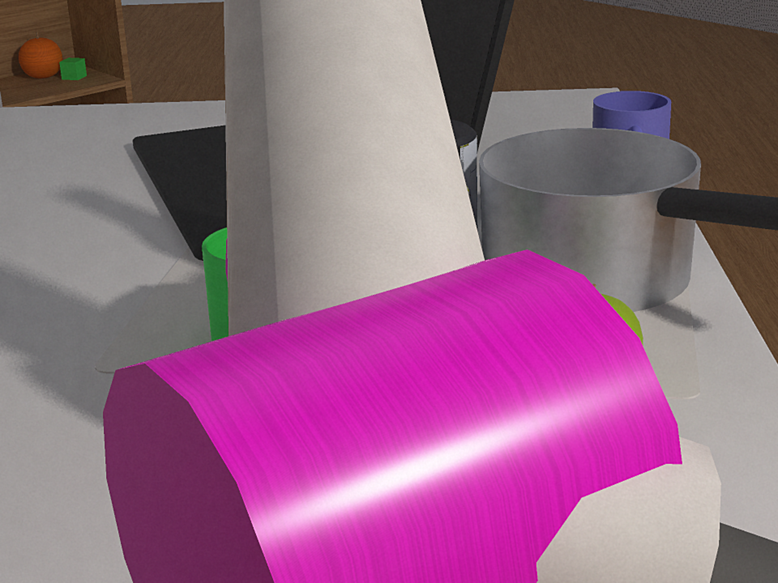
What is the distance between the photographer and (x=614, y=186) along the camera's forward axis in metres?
1.09

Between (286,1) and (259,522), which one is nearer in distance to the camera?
(259,522)

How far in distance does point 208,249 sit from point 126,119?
0.64m

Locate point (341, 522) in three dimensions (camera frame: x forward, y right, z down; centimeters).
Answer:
(25.8, -0.9, 4.6)

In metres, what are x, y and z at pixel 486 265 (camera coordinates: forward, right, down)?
(0.324, 0.024, -0.007)

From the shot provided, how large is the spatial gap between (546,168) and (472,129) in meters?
0.09

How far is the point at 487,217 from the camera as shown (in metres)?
1.00

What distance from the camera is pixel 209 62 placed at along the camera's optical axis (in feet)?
14.66

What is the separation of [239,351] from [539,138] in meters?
0.82

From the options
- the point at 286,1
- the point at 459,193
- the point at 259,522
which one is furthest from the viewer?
the point at 286,1

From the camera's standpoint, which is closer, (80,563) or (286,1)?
(286,1)

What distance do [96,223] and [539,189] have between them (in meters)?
0.41

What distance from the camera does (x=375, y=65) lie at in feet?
1.30

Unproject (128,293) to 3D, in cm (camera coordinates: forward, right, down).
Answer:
(104.3, -21.0, 0.2)

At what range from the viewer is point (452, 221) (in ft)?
1.16

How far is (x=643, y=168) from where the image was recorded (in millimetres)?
1073

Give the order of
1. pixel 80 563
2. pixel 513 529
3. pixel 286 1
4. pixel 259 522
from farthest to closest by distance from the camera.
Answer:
pixel 80 563 > pixel 286 1 > pixel 513 529 > pixel 259 522

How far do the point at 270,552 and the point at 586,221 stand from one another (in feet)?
2.35

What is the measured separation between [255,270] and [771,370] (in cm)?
61.7

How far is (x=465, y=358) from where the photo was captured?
11.32 inches

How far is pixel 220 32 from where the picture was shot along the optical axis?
4895 millimetres

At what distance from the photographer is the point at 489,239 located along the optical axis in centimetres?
100.6
